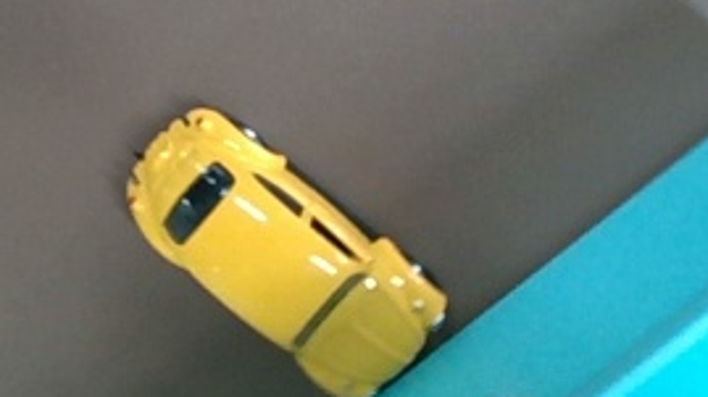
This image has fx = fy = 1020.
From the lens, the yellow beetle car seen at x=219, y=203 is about 30.4 cm away.
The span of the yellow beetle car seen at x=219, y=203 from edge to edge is 4.4 cm.
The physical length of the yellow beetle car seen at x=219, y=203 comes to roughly 10.7 cm.
